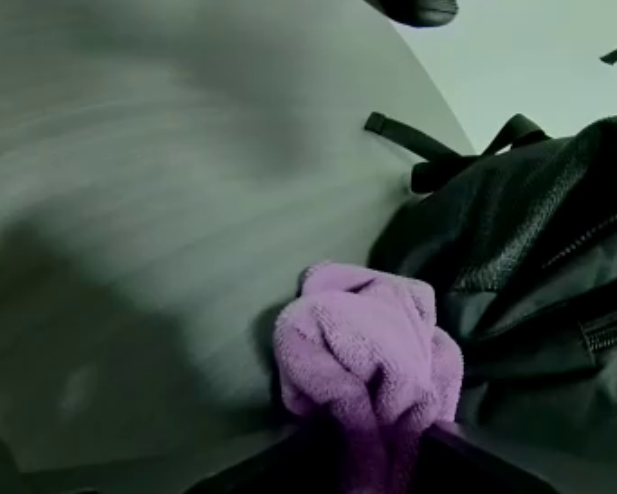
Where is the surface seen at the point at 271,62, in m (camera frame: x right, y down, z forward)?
(-0.037, -0.158, 0.221)

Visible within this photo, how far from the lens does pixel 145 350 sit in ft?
0.319

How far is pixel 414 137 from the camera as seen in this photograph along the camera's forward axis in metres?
0.258

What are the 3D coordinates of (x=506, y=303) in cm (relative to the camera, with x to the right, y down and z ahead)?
(8.7, 2.4, 9.8)

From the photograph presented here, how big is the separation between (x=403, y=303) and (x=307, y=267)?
0.067 m

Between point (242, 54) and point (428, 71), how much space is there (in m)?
0.574

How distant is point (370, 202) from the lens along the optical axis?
0.718ft

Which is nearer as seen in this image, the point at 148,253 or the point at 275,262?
the point at 148,253

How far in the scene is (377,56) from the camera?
396 millimetres

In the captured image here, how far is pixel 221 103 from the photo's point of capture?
6.72 inches

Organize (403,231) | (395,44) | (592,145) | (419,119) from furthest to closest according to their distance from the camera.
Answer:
1. (395,44)
2. (419,119)
3. (403,231)
4. (592,145)

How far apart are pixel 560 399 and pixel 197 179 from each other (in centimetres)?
19.1

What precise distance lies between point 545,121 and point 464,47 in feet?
0.822

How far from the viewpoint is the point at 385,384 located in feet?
0.277

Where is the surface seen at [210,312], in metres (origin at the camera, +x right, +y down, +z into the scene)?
(-0.044, 0.028, 0.118)

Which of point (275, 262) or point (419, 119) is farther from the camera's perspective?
point (419, 119)

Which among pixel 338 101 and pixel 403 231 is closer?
pixel 403 231

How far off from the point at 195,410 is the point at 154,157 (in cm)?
11.7

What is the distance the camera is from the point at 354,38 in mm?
368

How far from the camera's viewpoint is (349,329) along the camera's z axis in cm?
9.4

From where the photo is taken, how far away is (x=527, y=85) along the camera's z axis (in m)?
0.436

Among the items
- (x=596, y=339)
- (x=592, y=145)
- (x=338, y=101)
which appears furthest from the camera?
(x=338, y=101)

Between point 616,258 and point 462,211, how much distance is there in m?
0.089
